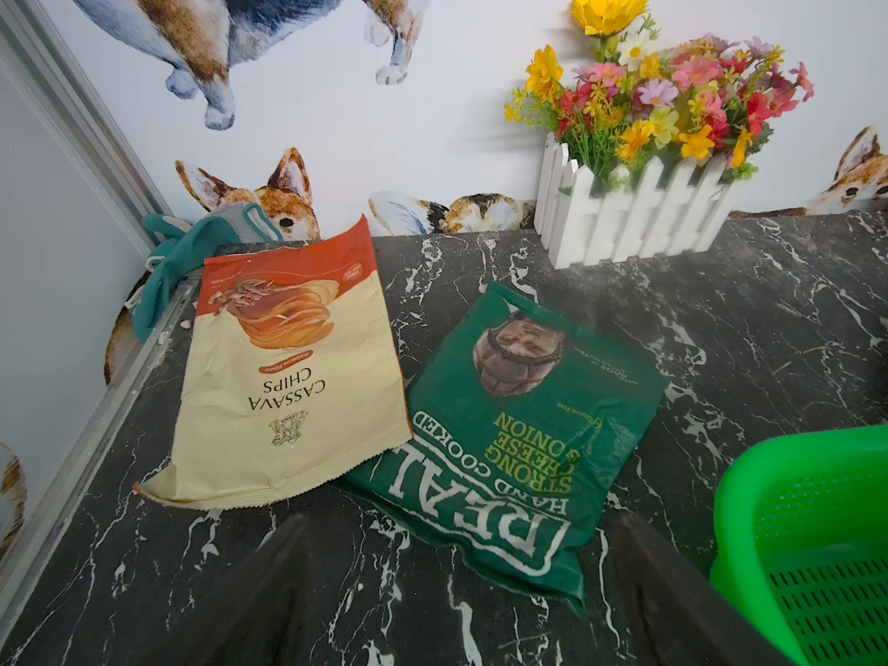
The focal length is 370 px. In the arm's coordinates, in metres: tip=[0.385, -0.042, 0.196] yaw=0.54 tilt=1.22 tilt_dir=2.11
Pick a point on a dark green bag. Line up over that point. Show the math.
Dark green bag: at (510, 426)
Going straight down, the gripper lands at: (462, 630)
Error right in the image ≈ 0.036 m
Error up in the image ≈ 0.116 m
Image right, in the arm's axes = (cos(yaw), sin(yaw)) = (cos(0.54), sin(0.54)) = (0.858, 0.514)
Image up, in the arm's axes = (-sin(yaw), cos(yaw)) = (-0.514, 0.858)
Move = error right × image right + error up × image up = 0.036 × (0.858, 0.514) + 0.116 × (-0.514, 0.858) = (-0.029, 0.118) m
Target = tip + move = (0.385, -0.042) + (-0.029, 0.118) = (0.356, 0.076) m
Distance to move = √((-0.029)² + 0.118²) = 0.122 m
Lined up before the move (within 0.02 m)? 0.122 ≥ 0.02, so no
